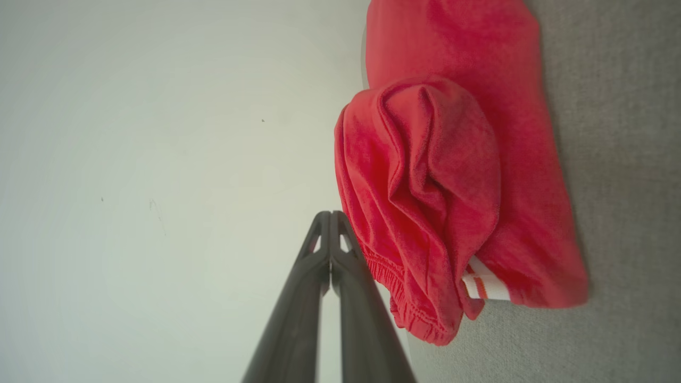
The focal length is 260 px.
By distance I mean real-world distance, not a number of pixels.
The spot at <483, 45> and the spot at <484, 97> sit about 1.2 inches from each other.
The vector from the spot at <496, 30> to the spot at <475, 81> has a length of 1.1 inches.
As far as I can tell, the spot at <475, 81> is 5.8 inches from the camera.
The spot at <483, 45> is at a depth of 5.7 inches.
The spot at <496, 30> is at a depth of 5.5 inches.
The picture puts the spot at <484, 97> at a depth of 5.7 inches.
